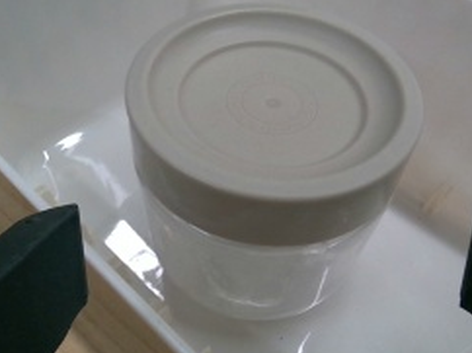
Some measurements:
Test: the round off-white lid width greater than 4 centimeters? Reply YES or NO. YES.
How much distance separates the camera from the round off-white lid in centimeters? 11.7 centimeters.
